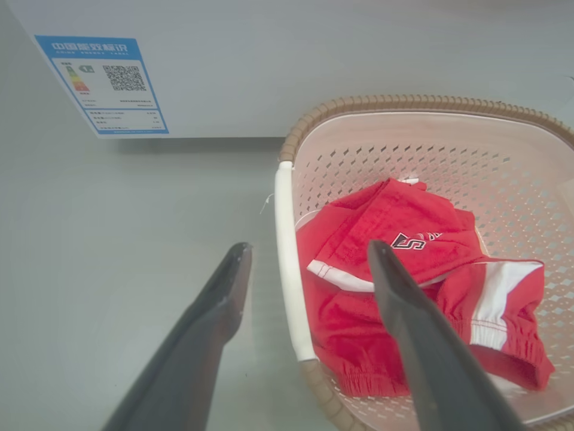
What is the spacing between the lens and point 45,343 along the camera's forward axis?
280mm

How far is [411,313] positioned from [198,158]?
1.140 feet

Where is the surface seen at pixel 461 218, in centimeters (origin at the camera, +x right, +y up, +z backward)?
(19.5, -0.3, -30.8)

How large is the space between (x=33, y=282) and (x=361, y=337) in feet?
1.065

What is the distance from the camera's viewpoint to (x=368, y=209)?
28.4cm

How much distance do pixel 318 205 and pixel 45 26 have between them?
10.09 inches

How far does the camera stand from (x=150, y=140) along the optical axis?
379 mm

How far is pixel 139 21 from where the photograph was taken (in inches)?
8.48

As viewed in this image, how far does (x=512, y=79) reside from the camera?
28.9 cm

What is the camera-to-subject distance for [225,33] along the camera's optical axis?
228 mm

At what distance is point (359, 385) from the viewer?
0.222 meters

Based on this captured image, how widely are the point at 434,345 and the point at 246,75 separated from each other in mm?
260

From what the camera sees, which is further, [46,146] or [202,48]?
[46,146]

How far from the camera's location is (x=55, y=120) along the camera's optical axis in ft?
1.233

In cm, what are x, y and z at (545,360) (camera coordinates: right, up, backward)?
(18.2, -10.3, -18.1)

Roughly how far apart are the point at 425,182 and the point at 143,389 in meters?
0.334

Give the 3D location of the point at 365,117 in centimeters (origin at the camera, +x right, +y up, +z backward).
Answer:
(6.6, 8.2, -24.2)

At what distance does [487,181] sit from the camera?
327 millimetres

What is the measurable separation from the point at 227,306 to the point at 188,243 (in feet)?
0.866

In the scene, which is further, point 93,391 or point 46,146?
point 46,146
